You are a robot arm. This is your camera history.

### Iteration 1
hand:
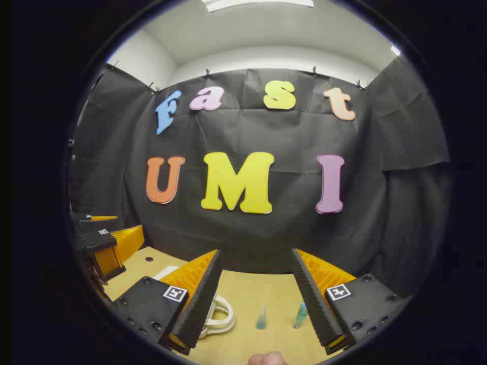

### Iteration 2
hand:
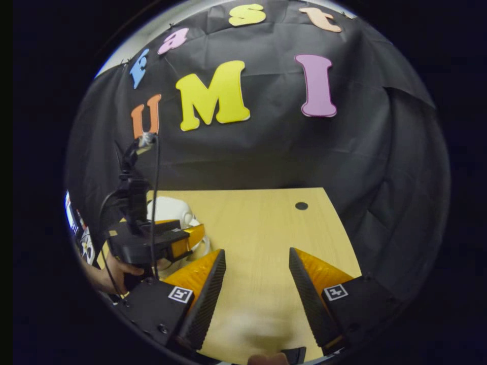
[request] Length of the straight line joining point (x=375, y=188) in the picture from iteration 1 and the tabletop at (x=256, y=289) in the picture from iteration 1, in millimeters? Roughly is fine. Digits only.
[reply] 854
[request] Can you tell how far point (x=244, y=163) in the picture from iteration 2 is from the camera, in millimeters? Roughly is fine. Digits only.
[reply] 811
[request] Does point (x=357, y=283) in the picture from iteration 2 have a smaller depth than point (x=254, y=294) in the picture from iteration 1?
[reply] yes
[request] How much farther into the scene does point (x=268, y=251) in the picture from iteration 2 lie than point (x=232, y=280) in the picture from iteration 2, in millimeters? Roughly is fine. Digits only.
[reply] 91
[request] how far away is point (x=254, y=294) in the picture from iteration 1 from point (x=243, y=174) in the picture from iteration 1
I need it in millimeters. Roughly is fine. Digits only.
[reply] 641
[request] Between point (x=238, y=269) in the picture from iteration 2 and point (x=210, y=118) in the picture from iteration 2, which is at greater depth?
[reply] point (x=210, y=118) in the picture from iteration 2
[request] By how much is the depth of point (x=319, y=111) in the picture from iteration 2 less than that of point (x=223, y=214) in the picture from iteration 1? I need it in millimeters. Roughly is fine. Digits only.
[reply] 204
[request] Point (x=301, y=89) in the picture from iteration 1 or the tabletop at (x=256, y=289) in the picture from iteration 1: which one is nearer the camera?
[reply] tabletop at (x=256, y=289) in the picture from iteration 1
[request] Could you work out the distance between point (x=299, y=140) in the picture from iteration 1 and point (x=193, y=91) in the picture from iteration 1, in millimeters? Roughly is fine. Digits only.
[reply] 756
